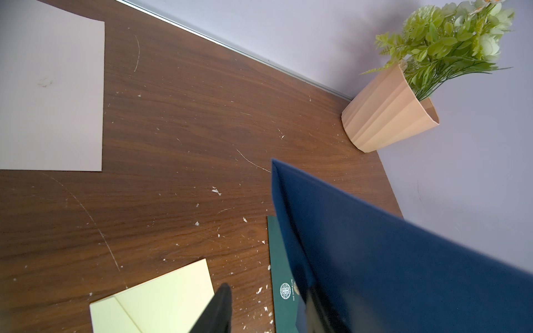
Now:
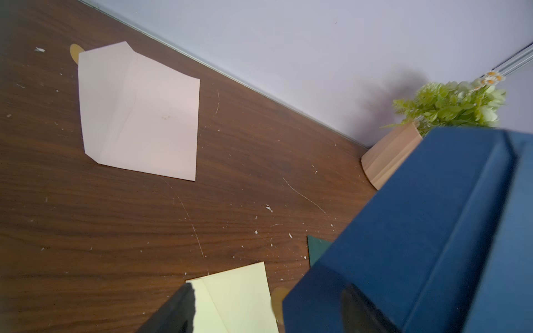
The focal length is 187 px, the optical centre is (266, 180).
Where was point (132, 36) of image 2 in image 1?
out of view
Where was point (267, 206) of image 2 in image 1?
[214, 189]
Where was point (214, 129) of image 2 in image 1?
[133, 95]
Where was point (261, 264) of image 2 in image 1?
[203, 261]
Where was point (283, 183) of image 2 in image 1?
[236, 156]
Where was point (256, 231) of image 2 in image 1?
[198, 223]
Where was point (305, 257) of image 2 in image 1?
[263, 242]
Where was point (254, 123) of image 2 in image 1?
[196, 82]
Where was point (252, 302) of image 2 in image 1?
[191, 306]
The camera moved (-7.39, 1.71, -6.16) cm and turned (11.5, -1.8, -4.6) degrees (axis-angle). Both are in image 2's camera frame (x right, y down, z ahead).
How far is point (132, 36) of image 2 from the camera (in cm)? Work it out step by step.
In image 1: out of view, so can't triangulate
Depth by eye: about 33.9 cm
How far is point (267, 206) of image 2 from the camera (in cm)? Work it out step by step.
In image 1: (214, 189)
Lens distortion: small
Corrected for the turn = (214, 189) rotated by (-11.5, 1.8, 4.6) degrees = (217, 223)
Disparity in x = 217 - 267 = -50 px
Pixels from centre = 217 - 266 = -49 px
Depth = (focal length * move right - pixels from centre * move ahead) / disparity = (187 * (-7.39) - (-49) * (-6.16)) / (-50) = (-1381.93 - 301.84) / (-50) = -1683.77 / (-50) = 33.7 cm
